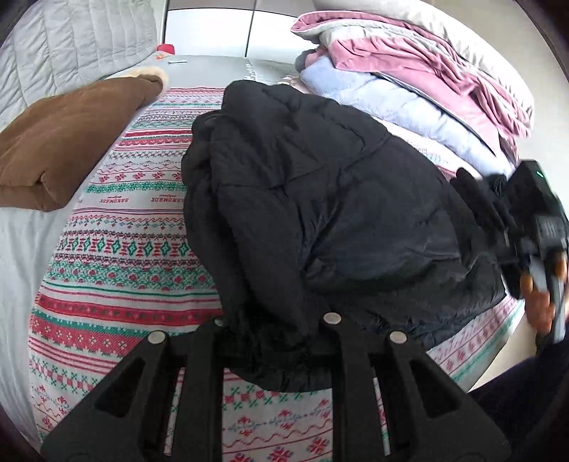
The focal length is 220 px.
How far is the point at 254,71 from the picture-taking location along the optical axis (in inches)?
29.33

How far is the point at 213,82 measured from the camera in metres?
0.55

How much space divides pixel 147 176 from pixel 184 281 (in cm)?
15.6

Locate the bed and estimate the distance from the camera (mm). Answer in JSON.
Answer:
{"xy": [117, 284], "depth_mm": 150}

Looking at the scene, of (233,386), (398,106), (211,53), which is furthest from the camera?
(211,53)

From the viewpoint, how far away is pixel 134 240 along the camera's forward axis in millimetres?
183

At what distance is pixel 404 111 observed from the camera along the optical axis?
1.551ft

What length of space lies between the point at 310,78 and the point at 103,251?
1.845 ft

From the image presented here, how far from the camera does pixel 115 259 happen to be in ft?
0.54

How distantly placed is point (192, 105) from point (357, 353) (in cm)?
50.9

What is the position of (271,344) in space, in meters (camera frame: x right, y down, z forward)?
(-0.002, 0.047, 0.079)

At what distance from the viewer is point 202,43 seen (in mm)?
1328

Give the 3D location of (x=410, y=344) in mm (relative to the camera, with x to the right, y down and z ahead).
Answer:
(51, 45, 62)

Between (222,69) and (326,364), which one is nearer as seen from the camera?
(326,364)

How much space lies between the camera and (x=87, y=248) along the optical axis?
15.8cm

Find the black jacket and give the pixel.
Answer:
[320, 198]

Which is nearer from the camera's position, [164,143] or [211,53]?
[164,143]

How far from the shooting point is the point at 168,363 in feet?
0.20

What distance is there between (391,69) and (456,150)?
31.5 cm
